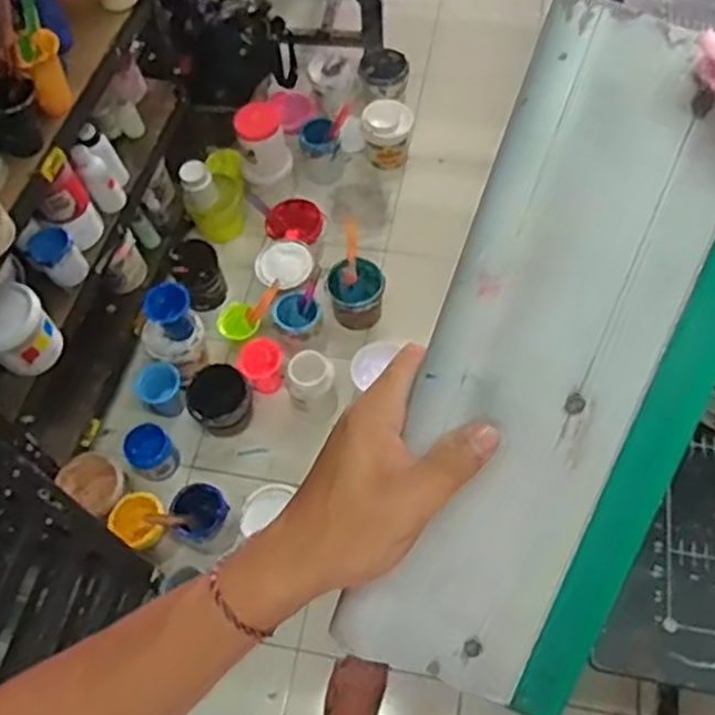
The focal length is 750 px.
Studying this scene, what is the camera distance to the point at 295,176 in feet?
5.72

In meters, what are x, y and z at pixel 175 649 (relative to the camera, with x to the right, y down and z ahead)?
(-0.087, 0.139, 0.370)

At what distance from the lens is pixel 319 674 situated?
4.418ft

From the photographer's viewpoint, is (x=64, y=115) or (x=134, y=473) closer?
(x=64, y=115)

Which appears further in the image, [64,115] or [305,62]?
[305,62]

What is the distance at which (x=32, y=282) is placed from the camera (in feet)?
4.43

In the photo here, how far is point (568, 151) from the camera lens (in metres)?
0.32

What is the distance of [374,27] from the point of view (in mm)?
1792

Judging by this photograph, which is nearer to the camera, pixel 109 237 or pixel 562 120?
pixel 562 120

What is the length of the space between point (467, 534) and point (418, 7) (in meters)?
1.79

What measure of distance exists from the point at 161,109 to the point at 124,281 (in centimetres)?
36.5

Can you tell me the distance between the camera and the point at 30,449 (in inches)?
52.85

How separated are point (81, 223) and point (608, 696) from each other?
1.22 m

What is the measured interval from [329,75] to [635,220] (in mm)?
1597

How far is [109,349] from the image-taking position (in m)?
1.53

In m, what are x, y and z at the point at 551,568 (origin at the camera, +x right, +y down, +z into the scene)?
(0.095, 0.103, 0.372)

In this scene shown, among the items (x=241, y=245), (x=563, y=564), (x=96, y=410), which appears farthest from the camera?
(x=241, y=245)

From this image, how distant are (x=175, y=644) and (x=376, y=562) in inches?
4.17

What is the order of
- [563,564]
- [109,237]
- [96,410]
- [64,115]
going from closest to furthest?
[563,564] < [64,115] < [109,237] < [96,410]

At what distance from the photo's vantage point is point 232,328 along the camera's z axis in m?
1.55

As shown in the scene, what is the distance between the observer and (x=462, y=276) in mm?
344

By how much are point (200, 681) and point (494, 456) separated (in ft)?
0.59

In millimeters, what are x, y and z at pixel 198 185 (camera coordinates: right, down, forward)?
(-336, -365, 1588)
